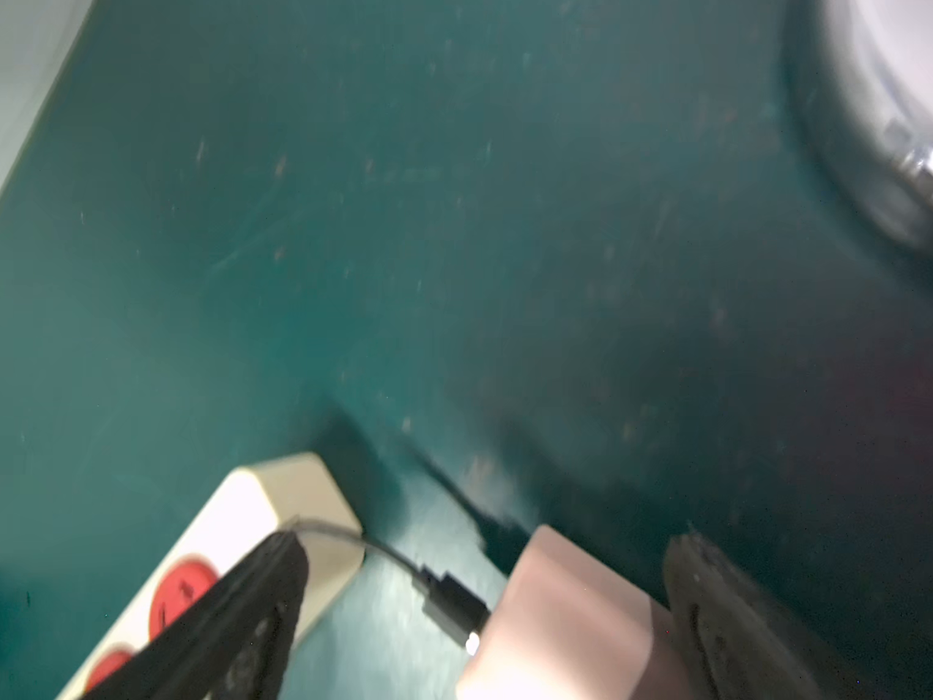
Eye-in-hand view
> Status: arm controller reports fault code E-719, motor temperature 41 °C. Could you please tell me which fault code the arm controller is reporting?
The arm controller is reporting fault code E-719.
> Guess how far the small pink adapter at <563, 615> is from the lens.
3.5 inches
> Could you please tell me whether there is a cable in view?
Yes, there is.
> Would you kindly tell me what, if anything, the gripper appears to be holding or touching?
I can't tell for certain, but the pale pink block-shaped object is between the gripper's dark fingers and may be touching the right one.
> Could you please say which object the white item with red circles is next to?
The pale pink block-shaped object.
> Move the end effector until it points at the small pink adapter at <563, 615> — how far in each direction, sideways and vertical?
0.7 inches right, 0.1 inches down
